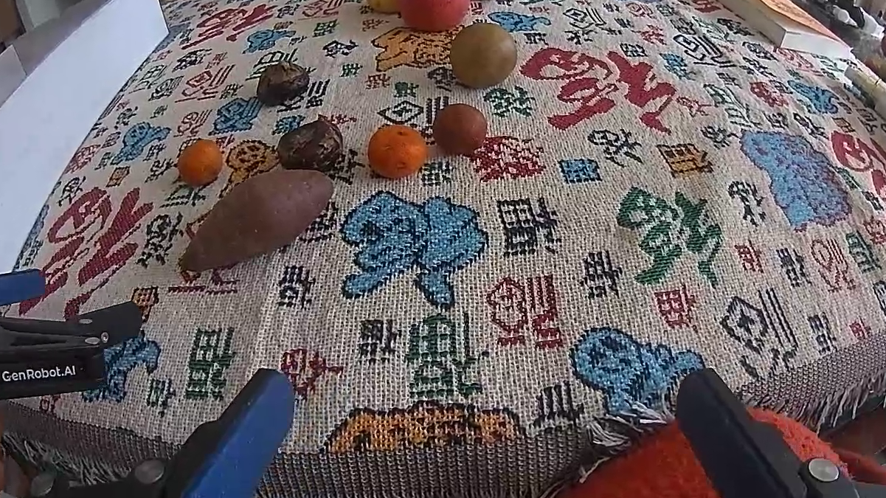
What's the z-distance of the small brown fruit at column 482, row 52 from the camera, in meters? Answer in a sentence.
Along the camera's viewing axis, the small brown fruit at column 482, row 52 is 0.295 m out.
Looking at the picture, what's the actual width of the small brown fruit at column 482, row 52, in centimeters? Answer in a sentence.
The width of the small brown fruit at column 482, row 52 is 4.6 cm.
